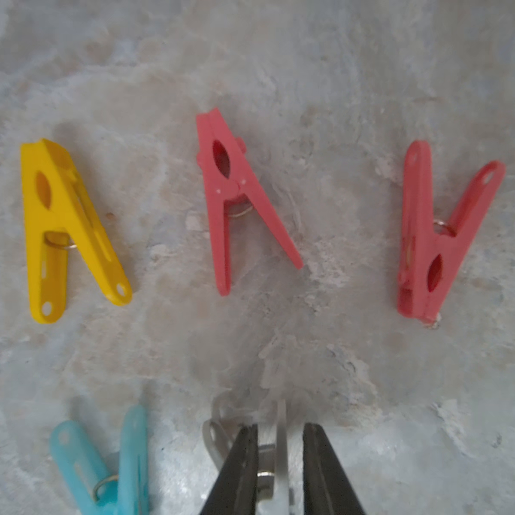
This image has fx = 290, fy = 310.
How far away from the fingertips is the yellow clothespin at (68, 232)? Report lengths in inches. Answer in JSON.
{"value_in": 3.8}

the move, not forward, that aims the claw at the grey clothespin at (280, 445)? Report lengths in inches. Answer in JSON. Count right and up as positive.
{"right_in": 0.0, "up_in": -0.4}

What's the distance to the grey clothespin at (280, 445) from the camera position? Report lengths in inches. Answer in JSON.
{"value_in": 4.1}

